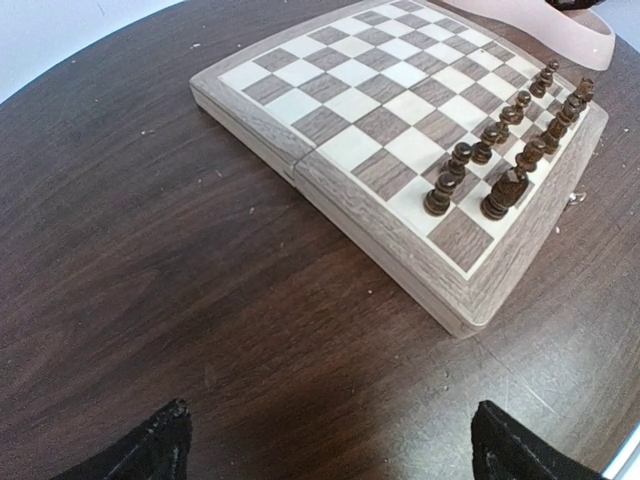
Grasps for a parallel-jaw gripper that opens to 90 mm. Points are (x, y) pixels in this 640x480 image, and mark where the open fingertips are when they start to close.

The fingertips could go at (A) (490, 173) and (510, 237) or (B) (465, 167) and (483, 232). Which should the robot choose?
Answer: A

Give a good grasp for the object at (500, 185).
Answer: [[460, 203], [533, 205]]

